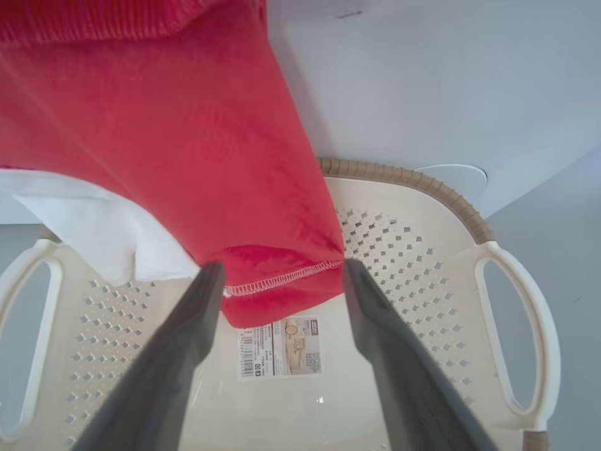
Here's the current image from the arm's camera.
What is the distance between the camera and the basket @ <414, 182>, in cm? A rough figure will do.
21cm
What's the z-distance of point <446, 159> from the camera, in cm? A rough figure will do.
22cm
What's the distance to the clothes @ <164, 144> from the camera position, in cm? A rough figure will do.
11cm
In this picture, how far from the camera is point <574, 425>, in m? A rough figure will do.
0.28m
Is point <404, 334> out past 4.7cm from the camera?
yes
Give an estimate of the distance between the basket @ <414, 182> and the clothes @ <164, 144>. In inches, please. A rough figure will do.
6in
